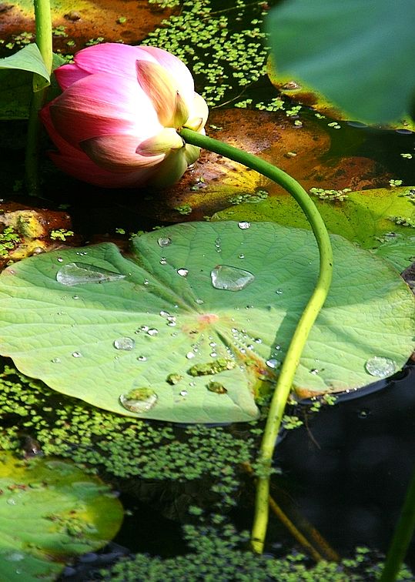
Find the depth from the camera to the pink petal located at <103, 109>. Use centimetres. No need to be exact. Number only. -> 77
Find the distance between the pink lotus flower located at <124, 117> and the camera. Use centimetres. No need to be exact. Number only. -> 77
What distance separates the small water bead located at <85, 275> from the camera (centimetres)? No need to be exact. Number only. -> 77
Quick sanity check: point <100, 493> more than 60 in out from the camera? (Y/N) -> N.
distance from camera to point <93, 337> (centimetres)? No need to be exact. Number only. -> 72
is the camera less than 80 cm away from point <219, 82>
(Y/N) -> N.
